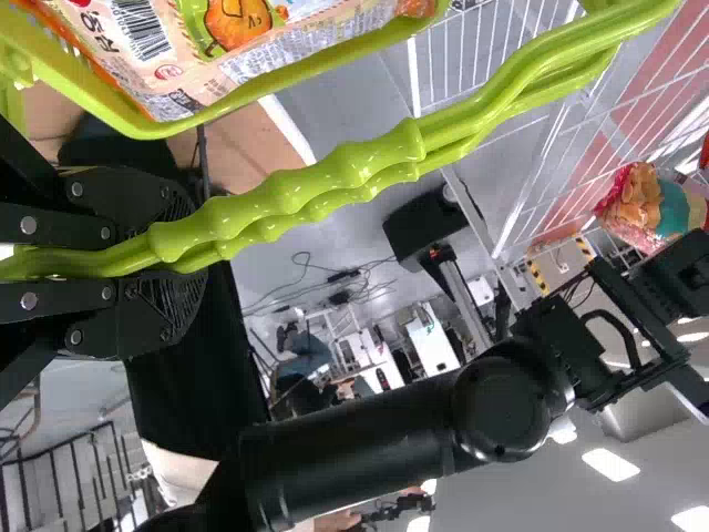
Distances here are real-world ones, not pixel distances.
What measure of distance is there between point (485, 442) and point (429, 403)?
0.157ft

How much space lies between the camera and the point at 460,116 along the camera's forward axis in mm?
144

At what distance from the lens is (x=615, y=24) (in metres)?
0.140

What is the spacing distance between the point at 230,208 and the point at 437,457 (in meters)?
0.262

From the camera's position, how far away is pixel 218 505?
31.9 cm

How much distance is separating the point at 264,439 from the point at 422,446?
120 millimetres

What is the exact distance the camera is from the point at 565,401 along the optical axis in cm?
35.1

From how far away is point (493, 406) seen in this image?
31.5 cm

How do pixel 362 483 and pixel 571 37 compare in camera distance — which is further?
pixel 362 483

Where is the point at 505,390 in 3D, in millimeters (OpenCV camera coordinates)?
(112, 95, 319)

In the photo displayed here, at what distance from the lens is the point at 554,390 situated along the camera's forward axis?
347mm

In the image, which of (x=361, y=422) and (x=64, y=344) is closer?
(x=64, y=344)

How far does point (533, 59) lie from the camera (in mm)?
141

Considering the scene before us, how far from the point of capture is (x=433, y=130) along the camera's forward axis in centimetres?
14.5

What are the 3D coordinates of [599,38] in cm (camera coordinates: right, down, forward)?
(8.0, -7.3, 14.0)

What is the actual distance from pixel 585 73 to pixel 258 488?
31.6 centimetres

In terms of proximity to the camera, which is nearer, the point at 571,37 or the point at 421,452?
the point at 571,37

